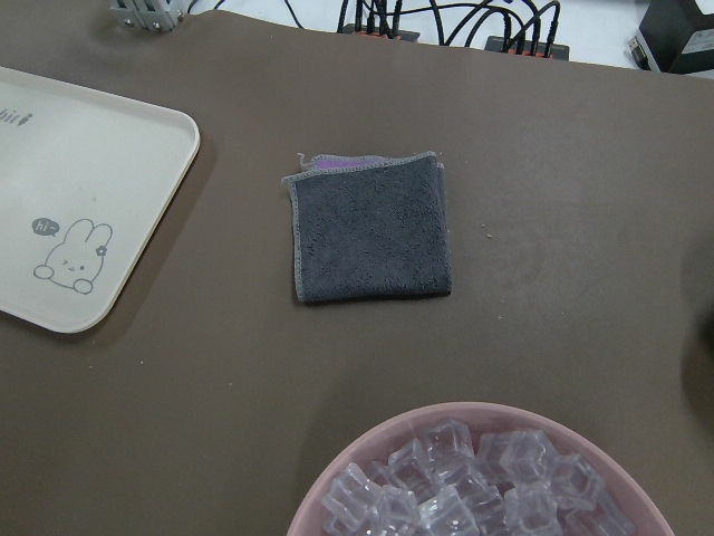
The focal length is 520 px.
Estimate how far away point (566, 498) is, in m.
0.276
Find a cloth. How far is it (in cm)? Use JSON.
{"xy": [368, 220], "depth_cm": 42.2}
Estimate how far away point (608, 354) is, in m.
0.372
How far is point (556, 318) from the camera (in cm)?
38.6
